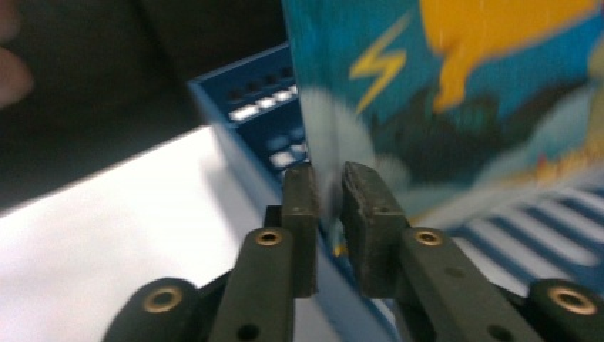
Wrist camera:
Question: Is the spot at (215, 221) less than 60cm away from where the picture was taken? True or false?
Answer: True

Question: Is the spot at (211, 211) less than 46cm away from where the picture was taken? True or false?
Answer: True

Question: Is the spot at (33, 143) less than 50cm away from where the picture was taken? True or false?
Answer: False

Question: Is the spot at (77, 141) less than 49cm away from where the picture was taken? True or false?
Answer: False

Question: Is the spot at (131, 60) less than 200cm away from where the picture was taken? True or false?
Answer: True

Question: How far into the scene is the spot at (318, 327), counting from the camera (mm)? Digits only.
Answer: 179

